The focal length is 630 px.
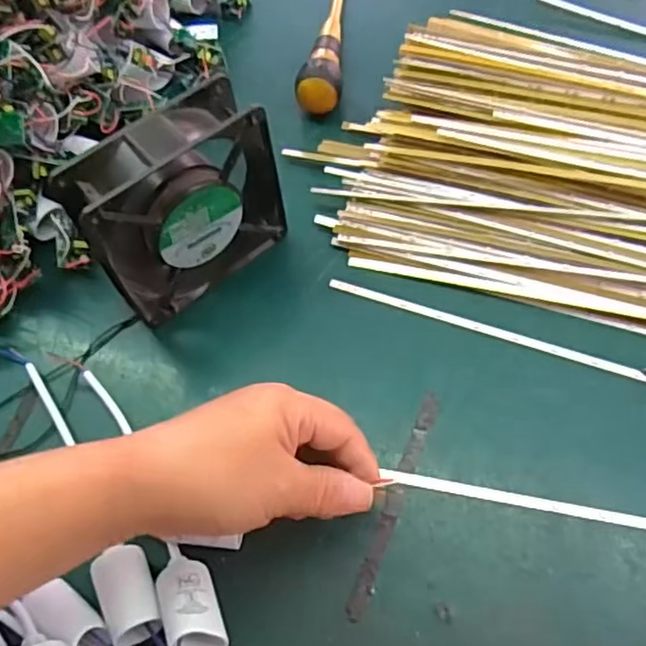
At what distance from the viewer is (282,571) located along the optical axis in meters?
0.340

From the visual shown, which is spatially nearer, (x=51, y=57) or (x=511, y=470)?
(x=511, y=470)

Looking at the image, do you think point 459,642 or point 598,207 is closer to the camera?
point 459,642

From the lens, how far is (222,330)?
16.85 inches

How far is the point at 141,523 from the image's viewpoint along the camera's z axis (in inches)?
10.40

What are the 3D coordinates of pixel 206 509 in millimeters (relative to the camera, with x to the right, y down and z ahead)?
(-50, 80, 268)

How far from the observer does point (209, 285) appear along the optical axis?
1.434 feet

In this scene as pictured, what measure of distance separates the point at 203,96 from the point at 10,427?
0.235 metres

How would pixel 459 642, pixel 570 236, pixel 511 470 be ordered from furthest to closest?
pixel 570 236
pixel 511 470
pixel 459 642

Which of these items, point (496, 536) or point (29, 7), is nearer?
point (496, 536)

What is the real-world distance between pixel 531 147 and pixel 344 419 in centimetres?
24.0

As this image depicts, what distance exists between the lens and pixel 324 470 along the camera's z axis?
0.305 m

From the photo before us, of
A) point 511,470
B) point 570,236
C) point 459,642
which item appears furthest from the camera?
point 570,236

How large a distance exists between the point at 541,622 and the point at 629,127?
1.060 ft

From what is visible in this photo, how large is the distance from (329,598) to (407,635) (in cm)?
4.4

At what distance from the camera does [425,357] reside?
0.398m

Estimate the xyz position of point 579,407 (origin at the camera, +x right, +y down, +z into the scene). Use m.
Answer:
(0.156, 0.051, 0.378)

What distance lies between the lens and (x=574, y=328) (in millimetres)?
402

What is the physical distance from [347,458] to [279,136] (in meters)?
0.301

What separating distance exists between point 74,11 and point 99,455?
353 mm

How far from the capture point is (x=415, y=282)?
1.390 feet

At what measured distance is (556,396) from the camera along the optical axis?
1.255 feet

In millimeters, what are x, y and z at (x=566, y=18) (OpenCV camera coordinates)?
(214, -267, 554)
